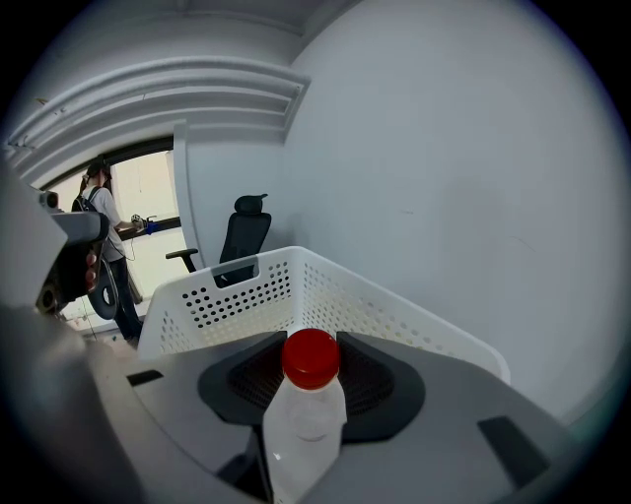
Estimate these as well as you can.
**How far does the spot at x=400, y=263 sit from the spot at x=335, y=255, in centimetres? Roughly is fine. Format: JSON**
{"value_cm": 47}

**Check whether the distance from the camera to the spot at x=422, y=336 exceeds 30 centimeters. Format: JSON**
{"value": false}

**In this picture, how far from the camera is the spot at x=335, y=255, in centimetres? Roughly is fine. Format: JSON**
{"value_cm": 103}

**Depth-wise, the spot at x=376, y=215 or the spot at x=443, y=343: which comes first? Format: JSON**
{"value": "spot at x=443, y=343"}

